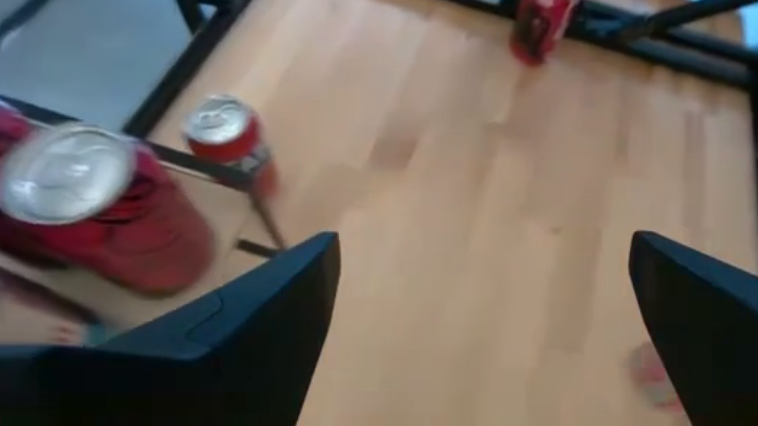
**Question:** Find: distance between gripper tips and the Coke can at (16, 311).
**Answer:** Around 203 millimetres, I'd say.

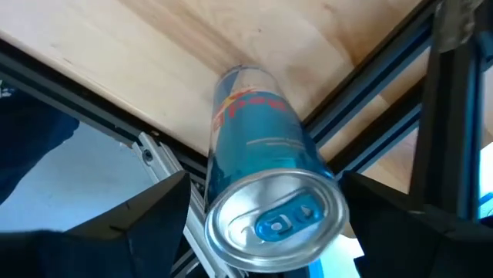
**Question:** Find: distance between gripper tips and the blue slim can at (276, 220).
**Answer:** Around 28 millimetres, I'd say.

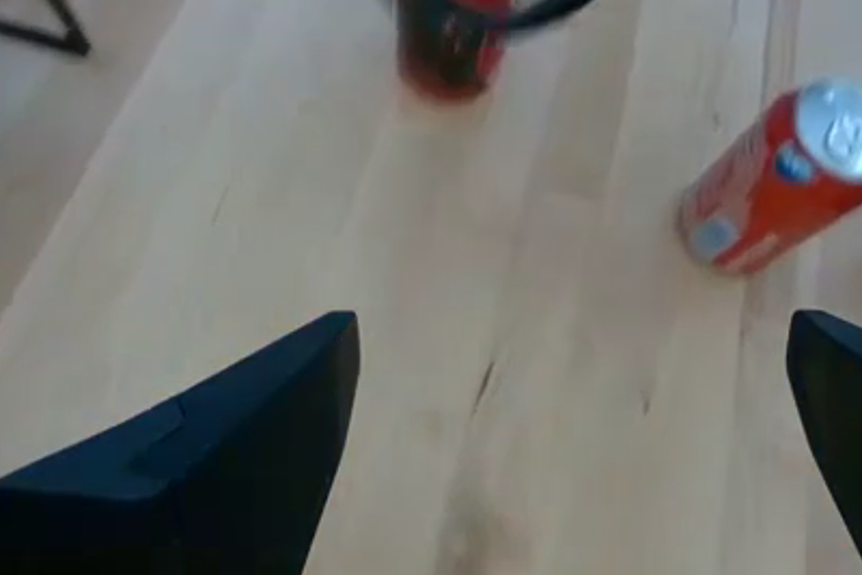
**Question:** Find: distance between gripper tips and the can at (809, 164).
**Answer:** Around 245 millimetres, I'd say.

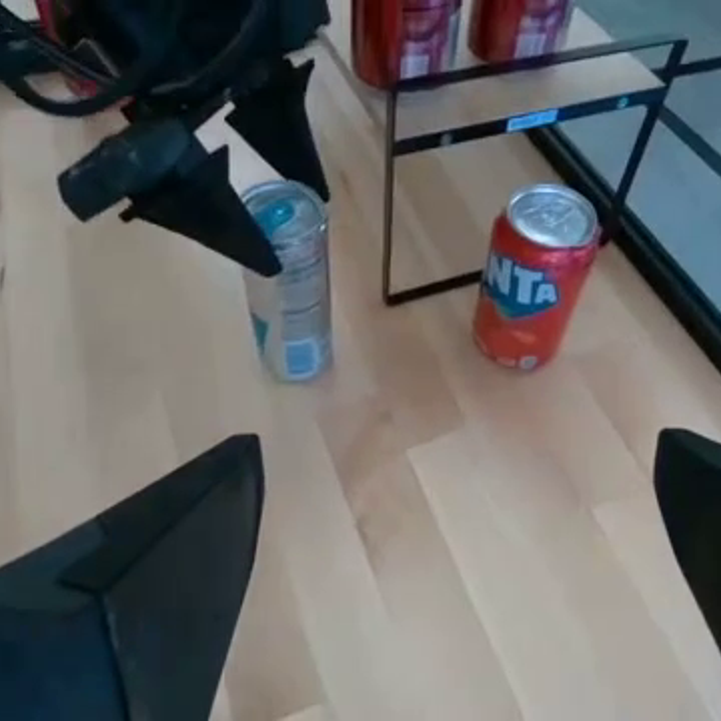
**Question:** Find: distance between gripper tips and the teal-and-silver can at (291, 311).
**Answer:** Around 298 millimetres, I'd say.

